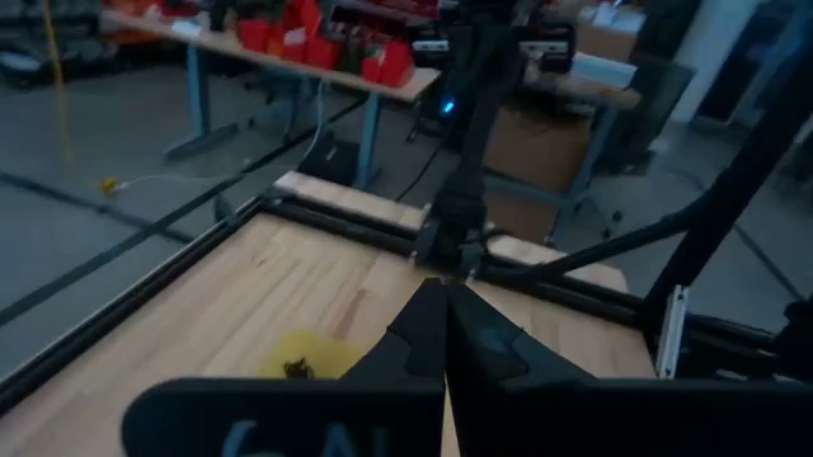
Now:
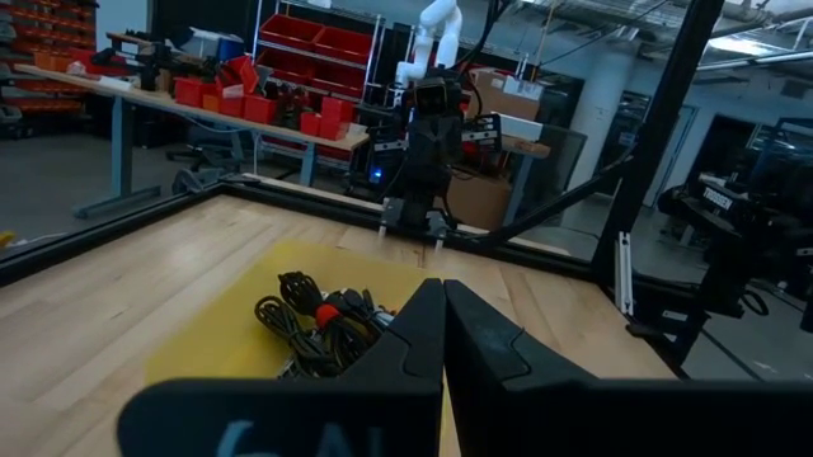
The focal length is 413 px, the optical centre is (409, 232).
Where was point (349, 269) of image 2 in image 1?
[366, 326]
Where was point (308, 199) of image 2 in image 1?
[341, 218]
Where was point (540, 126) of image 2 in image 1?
[633, 69]
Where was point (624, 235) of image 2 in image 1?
[681, 289]
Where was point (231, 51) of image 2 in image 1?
out of view
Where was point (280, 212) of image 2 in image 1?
[312, 237]
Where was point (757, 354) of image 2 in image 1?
out of view
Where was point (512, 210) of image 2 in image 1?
[588, 165]
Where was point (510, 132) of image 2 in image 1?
[591, 76]
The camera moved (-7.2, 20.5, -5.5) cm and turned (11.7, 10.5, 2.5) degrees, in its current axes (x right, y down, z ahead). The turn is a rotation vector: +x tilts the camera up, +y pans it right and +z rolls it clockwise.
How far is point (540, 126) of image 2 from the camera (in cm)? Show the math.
In image 1: (633, 69)
Lens distortion: small
With the camera's turn undone = (633, 69) rotated by (-11.7, -10.5, -2.5) degrees = (529, 162)
Parallax in y = 162 - 126 = 36 px
Pixels from centre = 162 - 232 = -70 px
Depth = (focal length * move down - pixels from centre * move ahead) / parallax = (413 * 20.5 - (-70) * (-5.5)) / 36 = (8466.5 - 385) / 36 = 8081.5 / 36 = 224.5 cm
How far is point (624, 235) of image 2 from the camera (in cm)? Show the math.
In image 1: (681, 289)
Lens distortion: small
With the camera's turn undone = (681, 289) rotated by (-11.7, -10.5, -2.5) degrees = (596, 359)
Parallax in y = 359 - 235 = 124 px
Pixels from centre = 359 - 232 = 127 px
Depth = (focal length * move down - pixels from centre * move ahead) / parallax = (413 * 20.5 - 127 * (-5.5)) / 124 = (8466.5 - (-698.5)) / 124 = 9165 / 124 = 73.9 cm
